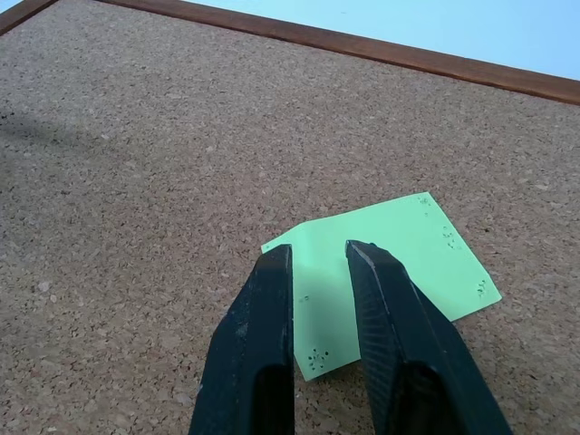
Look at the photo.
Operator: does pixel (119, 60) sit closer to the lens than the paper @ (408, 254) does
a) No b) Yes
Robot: a) No
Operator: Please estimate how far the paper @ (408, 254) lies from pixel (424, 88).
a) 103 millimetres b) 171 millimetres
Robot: a) 103 millimetres
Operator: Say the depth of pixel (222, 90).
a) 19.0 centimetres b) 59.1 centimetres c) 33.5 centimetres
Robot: a) 19.0 centimetres
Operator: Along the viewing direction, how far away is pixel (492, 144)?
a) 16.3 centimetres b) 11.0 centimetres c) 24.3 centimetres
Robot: a) 16.3 centimetres
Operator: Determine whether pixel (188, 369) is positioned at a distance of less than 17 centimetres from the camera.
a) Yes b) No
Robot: a) Yes
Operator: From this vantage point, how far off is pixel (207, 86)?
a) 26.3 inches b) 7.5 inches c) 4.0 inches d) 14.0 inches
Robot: b) 7.5 inches
